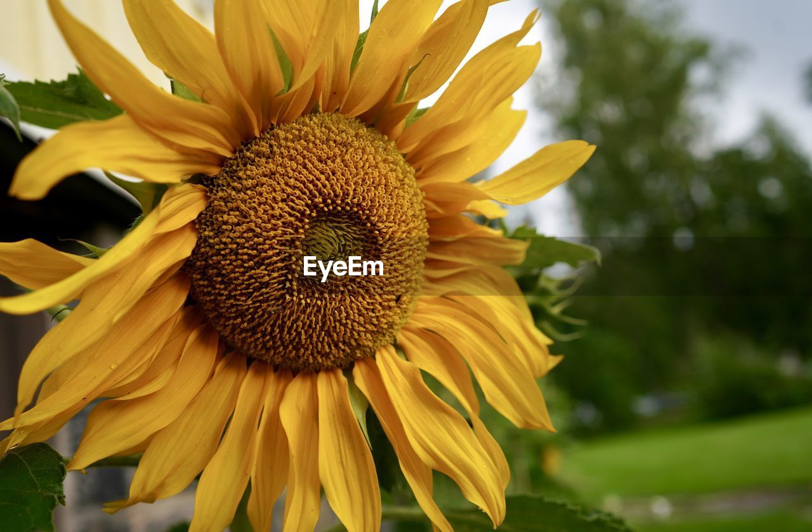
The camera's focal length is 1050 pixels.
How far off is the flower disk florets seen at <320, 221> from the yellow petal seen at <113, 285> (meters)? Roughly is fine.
0.10 m
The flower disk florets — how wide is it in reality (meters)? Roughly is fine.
0.10 m
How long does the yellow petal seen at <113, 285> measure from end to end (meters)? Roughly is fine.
0.11 m
